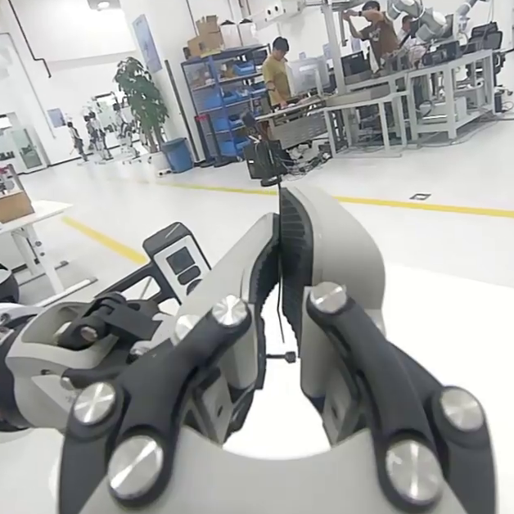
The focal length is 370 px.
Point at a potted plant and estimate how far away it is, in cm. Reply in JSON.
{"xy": [142, 101], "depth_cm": 553.5}
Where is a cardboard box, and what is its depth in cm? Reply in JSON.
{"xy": [10, 206], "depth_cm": 255.1}
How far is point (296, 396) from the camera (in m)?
0.468
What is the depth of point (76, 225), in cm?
425.5
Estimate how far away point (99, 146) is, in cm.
661.1
